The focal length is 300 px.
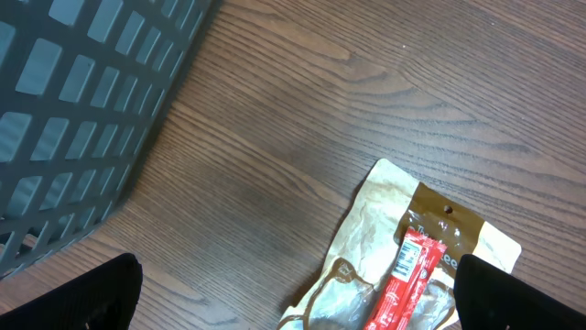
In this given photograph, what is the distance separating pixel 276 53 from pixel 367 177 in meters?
0.149

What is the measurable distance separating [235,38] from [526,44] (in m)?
0.273

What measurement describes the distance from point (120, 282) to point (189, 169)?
228mm

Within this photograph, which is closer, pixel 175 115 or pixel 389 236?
pixel 389 236

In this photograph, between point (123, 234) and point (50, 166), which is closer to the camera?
point (50, 166)

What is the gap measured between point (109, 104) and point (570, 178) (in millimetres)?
385

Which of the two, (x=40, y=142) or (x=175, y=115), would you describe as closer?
(x=40, y=142)

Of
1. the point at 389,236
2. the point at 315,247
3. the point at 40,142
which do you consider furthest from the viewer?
the point at 315,247

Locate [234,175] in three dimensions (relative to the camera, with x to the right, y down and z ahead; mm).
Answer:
(-59, 10, 297)

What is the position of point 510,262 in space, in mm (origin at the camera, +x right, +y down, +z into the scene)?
(200, 90, 272)

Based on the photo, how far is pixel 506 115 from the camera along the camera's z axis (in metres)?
0.274

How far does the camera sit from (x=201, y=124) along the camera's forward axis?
0.299 metres

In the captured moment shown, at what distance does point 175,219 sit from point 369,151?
20.6 centimetres

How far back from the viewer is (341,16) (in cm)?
28.5

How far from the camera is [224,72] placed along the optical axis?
296 mm

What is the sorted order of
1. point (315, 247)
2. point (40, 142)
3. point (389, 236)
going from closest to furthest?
point (40, 142), point (389, 236), point (315, 247)

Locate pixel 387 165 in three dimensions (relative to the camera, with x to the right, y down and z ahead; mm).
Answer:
(89, 0, 282)

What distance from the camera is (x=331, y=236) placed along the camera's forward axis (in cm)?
29.0

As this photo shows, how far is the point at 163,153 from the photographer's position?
0.995ft

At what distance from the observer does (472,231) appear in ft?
0.884

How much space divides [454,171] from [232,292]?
0.248 metres

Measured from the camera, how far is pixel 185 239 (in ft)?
0.995

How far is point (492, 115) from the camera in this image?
27.5 centimetres
